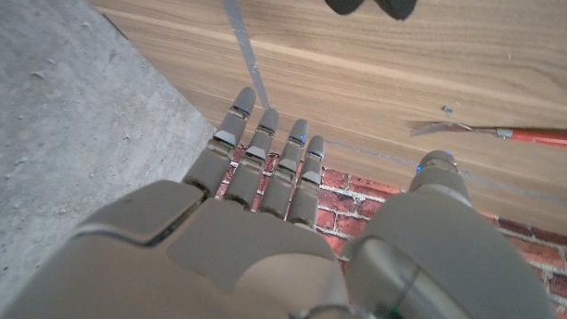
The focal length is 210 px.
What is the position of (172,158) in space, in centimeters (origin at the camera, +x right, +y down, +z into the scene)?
(-27.8, -0.2, 51.4)

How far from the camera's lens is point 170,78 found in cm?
42.4

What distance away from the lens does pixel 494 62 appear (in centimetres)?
18.7

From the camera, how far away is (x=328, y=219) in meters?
0.738

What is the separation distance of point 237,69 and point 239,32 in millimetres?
76

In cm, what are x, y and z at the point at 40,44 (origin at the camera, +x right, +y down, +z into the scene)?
(-28.5, -12.5, 24.6)

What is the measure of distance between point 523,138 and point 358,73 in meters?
0.216

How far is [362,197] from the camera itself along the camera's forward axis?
73.2 centimetres

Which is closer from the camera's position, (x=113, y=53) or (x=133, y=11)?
(x=133, y=11)

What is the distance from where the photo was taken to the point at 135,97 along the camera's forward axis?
1.250 ft

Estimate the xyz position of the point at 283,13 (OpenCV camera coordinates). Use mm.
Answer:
(0, -131, 206)

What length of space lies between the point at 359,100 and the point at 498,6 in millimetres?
159

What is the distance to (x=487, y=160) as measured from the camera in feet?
1.142

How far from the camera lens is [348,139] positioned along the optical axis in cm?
44.3

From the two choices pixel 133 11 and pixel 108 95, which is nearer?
pixel 133 11

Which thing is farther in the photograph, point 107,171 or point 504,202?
point 504,202

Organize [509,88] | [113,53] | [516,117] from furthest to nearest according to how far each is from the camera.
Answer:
1. [113,53]
2. [516,117]
3. [509,88]

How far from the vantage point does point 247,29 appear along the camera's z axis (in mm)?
239

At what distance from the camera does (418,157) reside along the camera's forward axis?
42.0 cm

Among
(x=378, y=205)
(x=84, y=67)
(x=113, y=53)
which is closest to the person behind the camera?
(x=84, y=67)

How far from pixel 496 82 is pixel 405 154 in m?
0.233

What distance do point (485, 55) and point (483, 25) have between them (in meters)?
0.032

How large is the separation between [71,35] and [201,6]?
0.191 metres
